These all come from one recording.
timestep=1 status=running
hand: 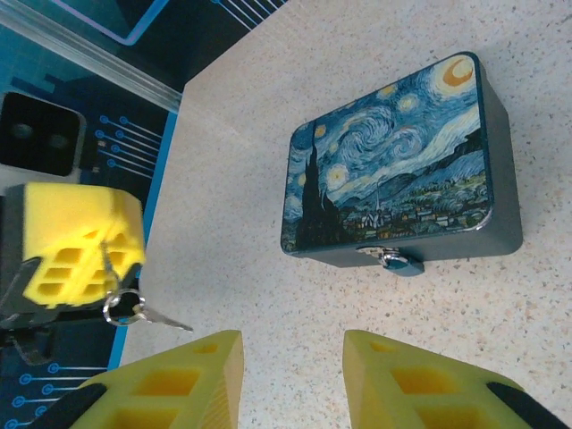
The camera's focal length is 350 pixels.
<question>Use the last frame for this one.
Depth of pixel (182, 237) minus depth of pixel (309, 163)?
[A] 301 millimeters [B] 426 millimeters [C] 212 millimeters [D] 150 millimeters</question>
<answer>A</answer>
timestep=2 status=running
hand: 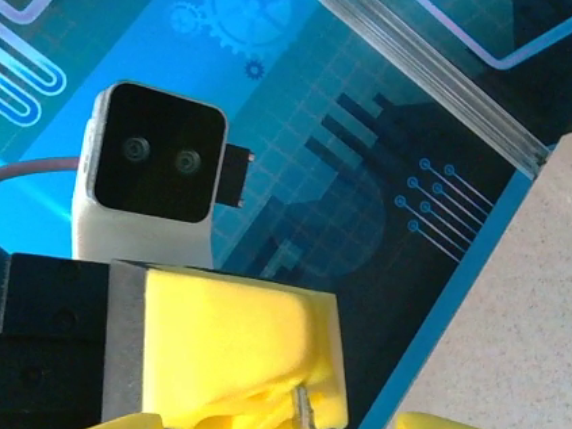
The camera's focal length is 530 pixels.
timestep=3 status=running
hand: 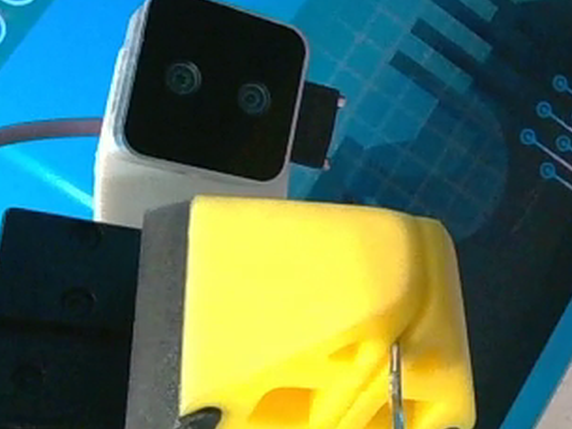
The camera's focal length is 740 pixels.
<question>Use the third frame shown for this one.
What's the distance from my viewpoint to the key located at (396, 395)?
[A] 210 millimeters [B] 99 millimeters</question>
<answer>B</answer>
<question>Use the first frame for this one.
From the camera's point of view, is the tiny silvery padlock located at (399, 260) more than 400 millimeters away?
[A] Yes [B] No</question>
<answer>B</answer>
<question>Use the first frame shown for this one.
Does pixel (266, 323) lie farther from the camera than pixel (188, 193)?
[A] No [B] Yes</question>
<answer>A</answer>
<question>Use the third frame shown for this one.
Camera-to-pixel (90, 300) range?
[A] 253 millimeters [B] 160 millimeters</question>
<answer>B</answer>
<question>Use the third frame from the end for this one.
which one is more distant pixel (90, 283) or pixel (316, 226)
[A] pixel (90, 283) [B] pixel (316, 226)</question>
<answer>B</answer>
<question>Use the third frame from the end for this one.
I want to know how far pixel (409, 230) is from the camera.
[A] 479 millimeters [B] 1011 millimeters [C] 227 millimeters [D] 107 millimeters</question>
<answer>C</answer>
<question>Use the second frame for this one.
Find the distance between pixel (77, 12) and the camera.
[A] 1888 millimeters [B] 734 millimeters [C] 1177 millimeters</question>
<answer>B</answer>
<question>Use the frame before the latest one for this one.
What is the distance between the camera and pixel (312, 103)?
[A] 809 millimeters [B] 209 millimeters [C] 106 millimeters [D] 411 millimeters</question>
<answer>A</answer>
